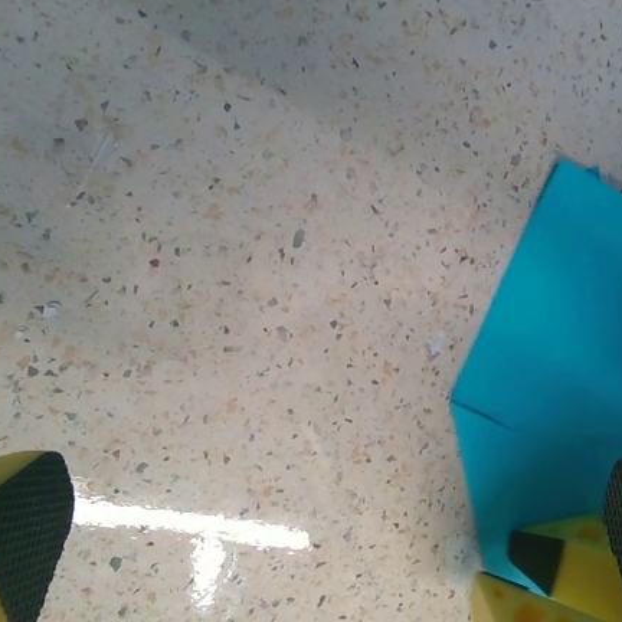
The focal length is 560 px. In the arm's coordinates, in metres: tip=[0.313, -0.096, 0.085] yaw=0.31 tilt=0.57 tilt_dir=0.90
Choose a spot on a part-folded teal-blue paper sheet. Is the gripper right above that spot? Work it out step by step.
Part-folded teal-blue paper sheet: pixel (609, 297)
Going straight down, the gripper lands at: (213, 356)
Gap right in the image ≈ 0.165 m
Gap up in the image ≈ 0.003 m
Image right, in the arm's axes = (cos(yaw), sin(yaw)) = (cos(0.31), sin(0.31)) = (0.952, 0.305)
Image up, in the arm's axes = (-sin(yaw), cos(yaw)) = (-0.305, 0.952)
Move = gap right × image right + gap up × image up = 0.165 × (0.952, 0.305) + 0.003 × (-0.305, 0.952) = (0.156, 0.053) m
New position = tip + move = (0.313, -0.096) + (0.156, 0.053) = (0.469, -0.043) m
Distance to move = √(0.156² + 0.053²) = 0.165 m
Lined up (within 0.02 m)? 0.165 ≥ 0.02, so no
